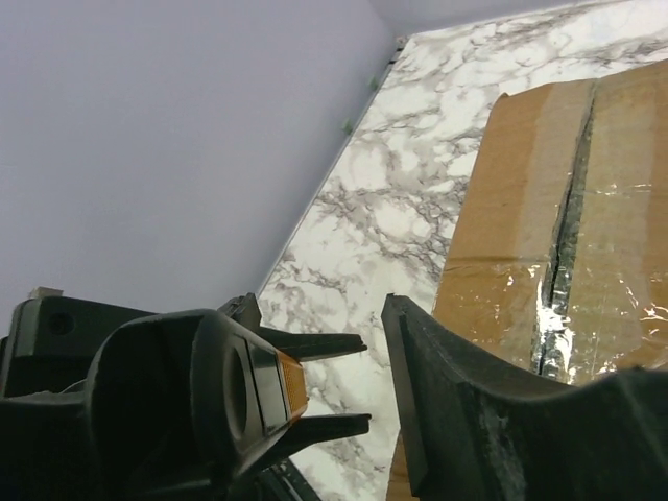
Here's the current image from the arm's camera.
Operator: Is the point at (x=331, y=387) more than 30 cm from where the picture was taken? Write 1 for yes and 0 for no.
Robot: 1
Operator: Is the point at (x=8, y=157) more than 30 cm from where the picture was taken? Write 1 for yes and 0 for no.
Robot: 1
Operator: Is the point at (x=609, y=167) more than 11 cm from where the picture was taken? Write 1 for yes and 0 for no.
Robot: 1
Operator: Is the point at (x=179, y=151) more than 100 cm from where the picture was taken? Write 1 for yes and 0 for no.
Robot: 0
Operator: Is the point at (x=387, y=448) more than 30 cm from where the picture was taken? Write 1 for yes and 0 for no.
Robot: 1
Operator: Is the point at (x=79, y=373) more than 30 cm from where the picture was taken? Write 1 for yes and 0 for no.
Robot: 0
